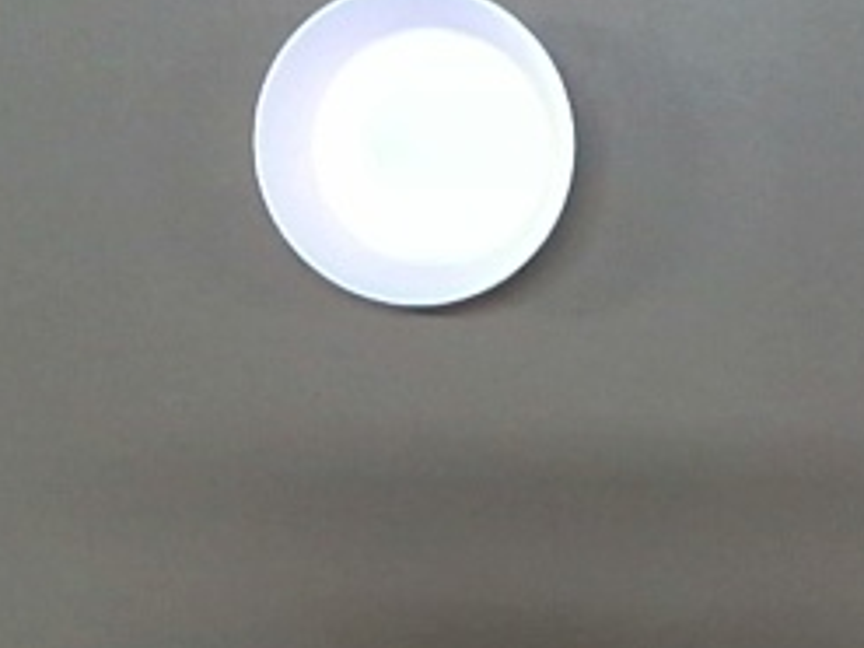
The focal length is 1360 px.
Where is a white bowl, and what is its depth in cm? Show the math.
Position in the image: (418, 134)
Edges: (257, 143), (571, 143)
Apparent span = 571 - 257 = 314 px
True span ≈ 12.3 cm
Distance from the camera = focal length × true span / apparent span = 1360 × 12.3 / 314 = 53.3 cm
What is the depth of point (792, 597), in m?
0.56
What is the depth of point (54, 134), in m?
0.55
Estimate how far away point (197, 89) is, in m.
0.55
